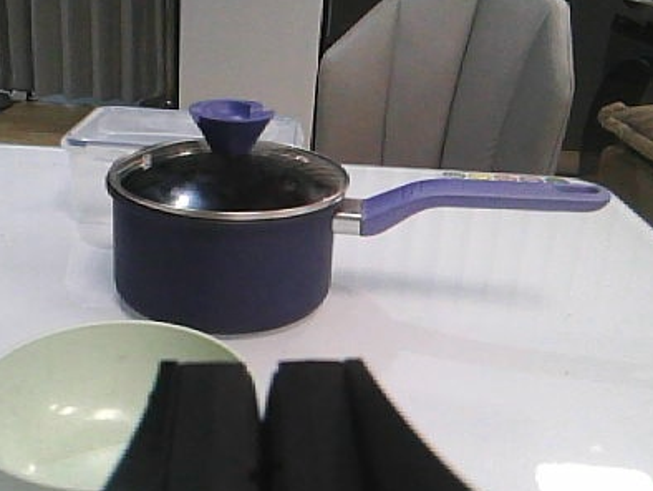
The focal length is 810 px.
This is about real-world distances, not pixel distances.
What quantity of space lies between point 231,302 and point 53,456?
15.4cm

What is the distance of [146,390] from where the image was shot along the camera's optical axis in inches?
17.81

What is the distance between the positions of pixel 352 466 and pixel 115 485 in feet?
0.09

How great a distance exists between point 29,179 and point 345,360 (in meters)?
0.75

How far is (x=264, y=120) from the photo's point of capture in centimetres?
55.4

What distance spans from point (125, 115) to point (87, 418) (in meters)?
0.37

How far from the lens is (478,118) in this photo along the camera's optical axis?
5.187ft

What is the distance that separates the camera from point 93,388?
1.501 ft

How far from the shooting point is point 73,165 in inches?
27.08

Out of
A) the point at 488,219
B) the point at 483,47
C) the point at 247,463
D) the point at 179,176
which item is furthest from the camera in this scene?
the point at 483,47

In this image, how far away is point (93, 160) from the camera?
0.68 metres

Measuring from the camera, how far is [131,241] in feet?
1.76

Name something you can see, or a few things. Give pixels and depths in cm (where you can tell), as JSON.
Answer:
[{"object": "green bowl", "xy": [78, 417], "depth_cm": 45.4}, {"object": "clear box", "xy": [106, 155]}, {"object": "navy pot", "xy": [227, 239], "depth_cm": 51.1}]

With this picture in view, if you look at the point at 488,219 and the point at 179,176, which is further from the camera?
the point at 488,219

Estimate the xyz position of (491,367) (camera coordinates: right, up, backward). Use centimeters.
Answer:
(10.5, -7.8, -54.6)

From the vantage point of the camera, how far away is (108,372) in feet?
1.49

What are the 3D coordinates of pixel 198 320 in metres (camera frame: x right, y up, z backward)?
(-0.085, -0.050, -0.537)

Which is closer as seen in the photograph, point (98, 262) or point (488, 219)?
point (98, 262)
